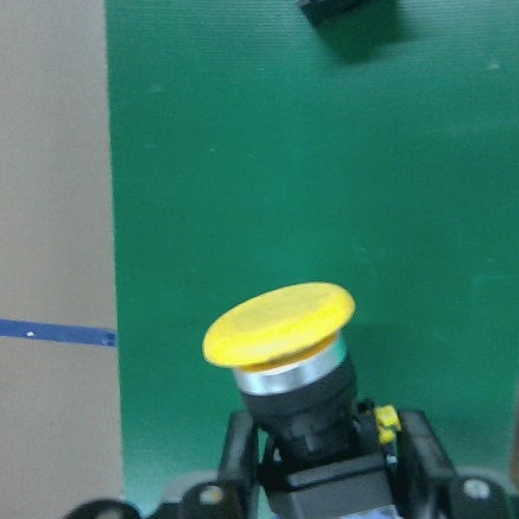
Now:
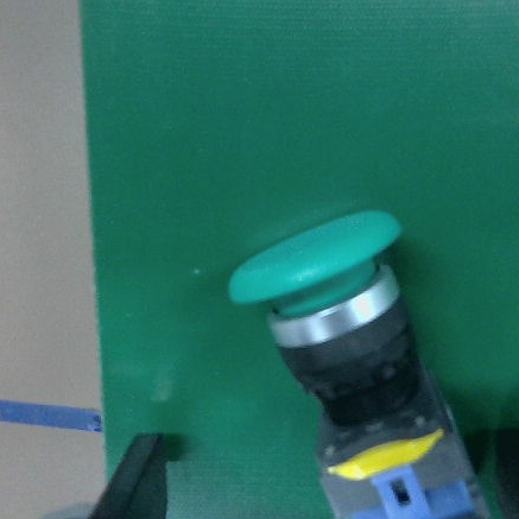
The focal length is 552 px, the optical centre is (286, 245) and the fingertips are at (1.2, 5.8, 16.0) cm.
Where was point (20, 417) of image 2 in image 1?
[50, 336]
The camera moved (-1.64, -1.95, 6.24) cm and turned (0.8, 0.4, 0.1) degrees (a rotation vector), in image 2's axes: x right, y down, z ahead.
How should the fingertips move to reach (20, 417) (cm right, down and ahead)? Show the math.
In image 1: (50, 336)
Lens distortion: small
Corrected for the turn = (50, 336) rotated by (-0.8, -0.4, -0.1) degrees = (45, 345)
Parallax in y = 345 - 417 = -72 px
Pixels from centre = 345 - 245 = 100 px
Depth = (focal length × move down - pixels from centre × move ahead) / parallax = (552 × (-1.95) - 100 × 6.24) / (-72) = (-1076.4 - 624) / (-72) = -1700.4 / (-72) = 23.6 cm
Right of the camera = (x - centre x) × depth / focal length = (20 - 286) × 23.6 / 552 = -11.4 cm
Down from the camera = (y - centre y) × depth / focal length = (417 - 245) × 23.6 / 552 = 7.4 cm
Offset = (right, down, depth) - fingertips = (-11.4, 7.4, 23.6) - (1.2, 5.8, 16.0) = (-12.6, 1.6, 7.6) cm
If I closed now, would that point be between the fingertips? no
